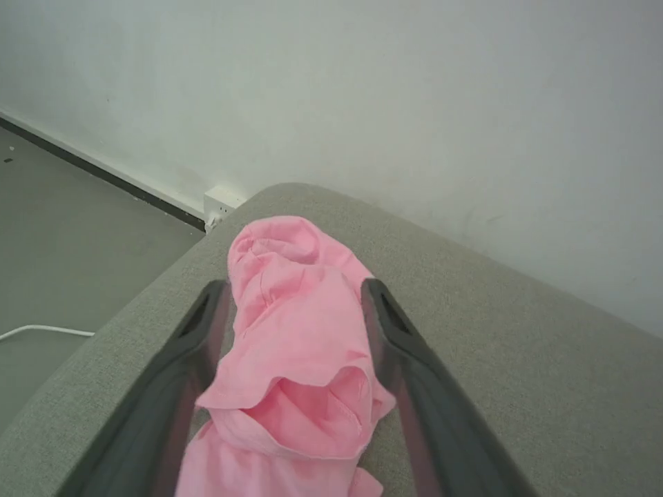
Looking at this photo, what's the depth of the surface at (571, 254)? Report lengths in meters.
0.565 meters
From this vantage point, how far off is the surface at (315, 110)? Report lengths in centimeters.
58.9 centimeters
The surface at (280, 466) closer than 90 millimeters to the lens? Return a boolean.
false
